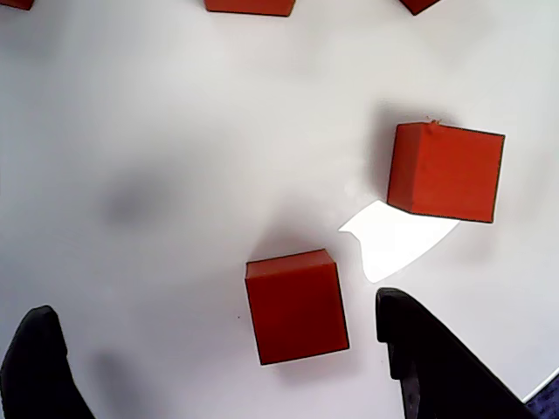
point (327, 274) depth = 11.4 centimeters
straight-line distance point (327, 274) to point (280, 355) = 2.3 centimeters
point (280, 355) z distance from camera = 11.2 centimeters
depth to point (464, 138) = 11.0 centimeters
